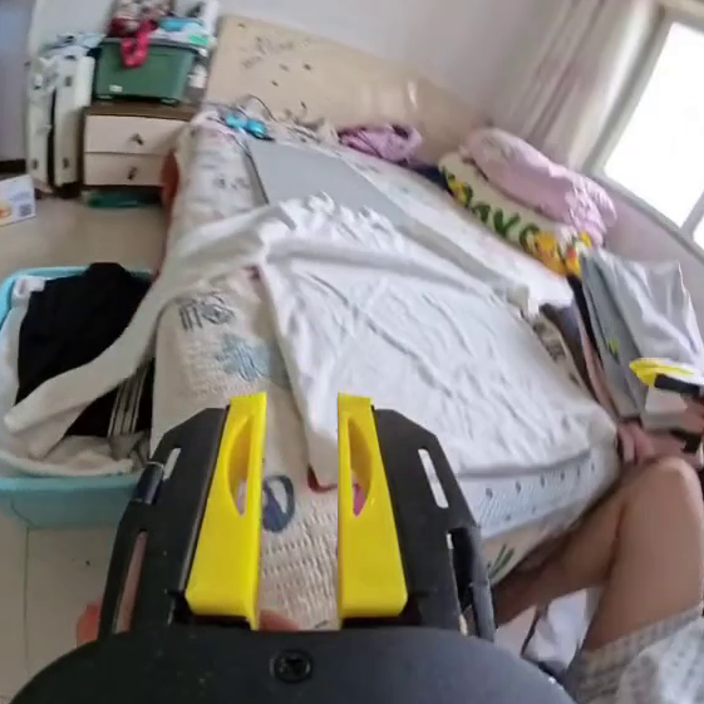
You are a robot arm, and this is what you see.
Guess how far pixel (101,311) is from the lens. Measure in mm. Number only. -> 542
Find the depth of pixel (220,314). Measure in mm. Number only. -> 395
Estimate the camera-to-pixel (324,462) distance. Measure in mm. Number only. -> 269
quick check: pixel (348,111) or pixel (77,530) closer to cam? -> pixel (77,530)
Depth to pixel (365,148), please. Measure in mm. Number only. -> 1918
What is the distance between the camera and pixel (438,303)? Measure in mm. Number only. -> 587
